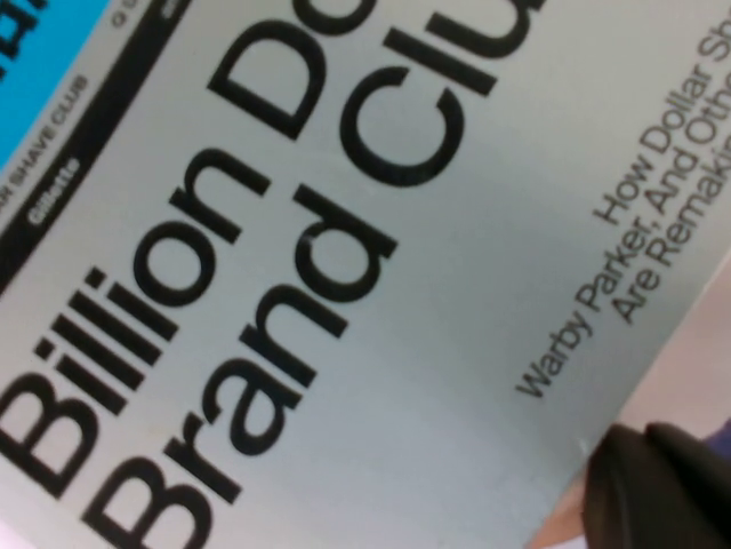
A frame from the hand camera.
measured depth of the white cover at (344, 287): 11.6 cm
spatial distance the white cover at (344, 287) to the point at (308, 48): 4.2 cm
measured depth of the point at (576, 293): 10.9 cm
